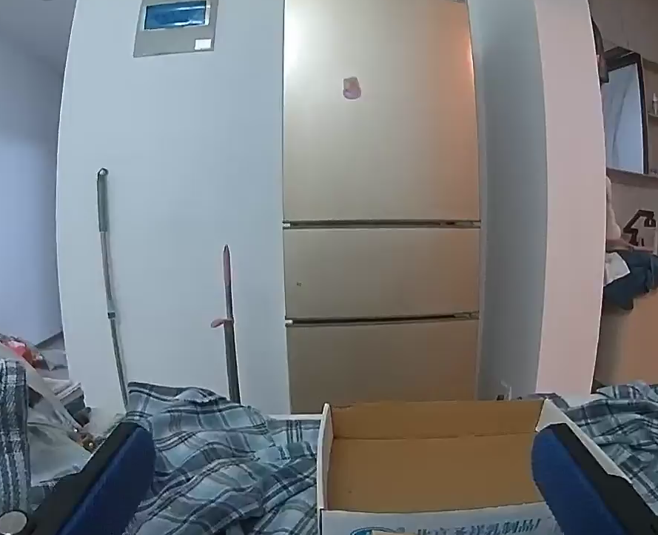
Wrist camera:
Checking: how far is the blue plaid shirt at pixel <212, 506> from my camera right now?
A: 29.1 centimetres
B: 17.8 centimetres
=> A
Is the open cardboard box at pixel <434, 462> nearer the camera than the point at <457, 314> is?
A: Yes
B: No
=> A
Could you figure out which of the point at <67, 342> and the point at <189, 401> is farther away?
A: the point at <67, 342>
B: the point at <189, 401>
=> A
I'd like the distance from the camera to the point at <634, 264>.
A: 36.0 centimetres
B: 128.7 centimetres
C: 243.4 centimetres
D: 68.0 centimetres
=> B
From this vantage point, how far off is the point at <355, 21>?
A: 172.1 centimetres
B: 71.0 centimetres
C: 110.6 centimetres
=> C
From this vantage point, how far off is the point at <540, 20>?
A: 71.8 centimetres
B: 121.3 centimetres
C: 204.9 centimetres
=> B
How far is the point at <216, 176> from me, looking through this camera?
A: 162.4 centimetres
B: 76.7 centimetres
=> A
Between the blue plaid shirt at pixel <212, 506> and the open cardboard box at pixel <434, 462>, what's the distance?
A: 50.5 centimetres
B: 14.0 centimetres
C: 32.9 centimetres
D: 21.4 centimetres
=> D
